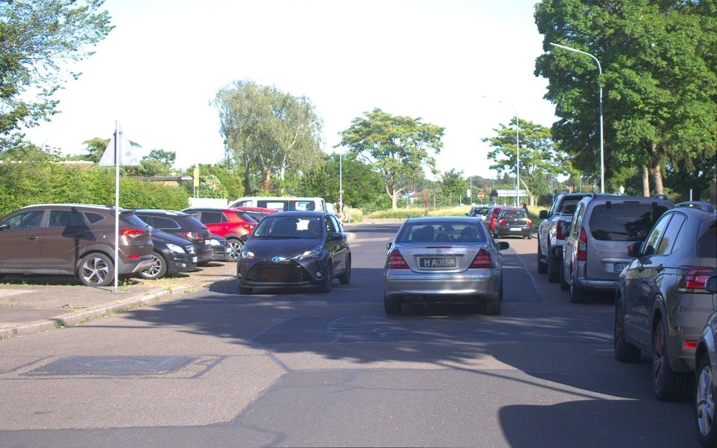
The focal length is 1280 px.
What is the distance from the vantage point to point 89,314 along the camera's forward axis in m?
18.5

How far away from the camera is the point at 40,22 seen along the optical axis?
32.7 m

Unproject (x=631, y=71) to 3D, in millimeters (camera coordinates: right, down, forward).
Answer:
(13065, -6962, 60751)

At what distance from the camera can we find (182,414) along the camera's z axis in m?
9.40

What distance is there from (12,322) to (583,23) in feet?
156

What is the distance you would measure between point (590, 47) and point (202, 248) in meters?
36.2

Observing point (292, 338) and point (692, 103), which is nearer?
point (292, 338)

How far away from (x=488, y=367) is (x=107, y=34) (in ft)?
76.8

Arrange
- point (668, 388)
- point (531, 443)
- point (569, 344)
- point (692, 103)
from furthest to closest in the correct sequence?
point (692, 103) → point (569, 344) → point (668, 388) → point (531, 443)

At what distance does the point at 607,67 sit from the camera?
60.1 metres

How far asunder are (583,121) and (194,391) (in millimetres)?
56342

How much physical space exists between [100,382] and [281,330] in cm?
508

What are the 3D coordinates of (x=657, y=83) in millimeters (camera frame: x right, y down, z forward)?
(13717, -6146, 58172)

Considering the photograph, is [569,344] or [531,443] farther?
[569,344]

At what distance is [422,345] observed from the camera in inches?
558

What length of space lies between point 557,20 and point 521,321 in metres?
46.8

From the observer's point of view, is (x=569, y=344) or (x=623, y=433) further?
(x=569, y=344)

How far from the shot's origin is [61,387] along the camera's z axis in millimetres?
11163

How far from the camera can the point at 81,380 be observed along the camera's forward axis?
1157 centimetres

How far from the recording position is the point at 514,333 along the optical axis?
1571 cm

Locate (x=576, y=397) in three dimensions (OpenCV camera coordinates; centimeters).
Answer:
(178, 142, 1030)

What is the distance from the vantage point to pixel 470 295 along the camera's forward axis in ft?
57.3

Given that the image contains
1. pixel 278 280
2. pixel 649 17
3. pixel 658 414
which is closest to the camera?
pixel 658 414
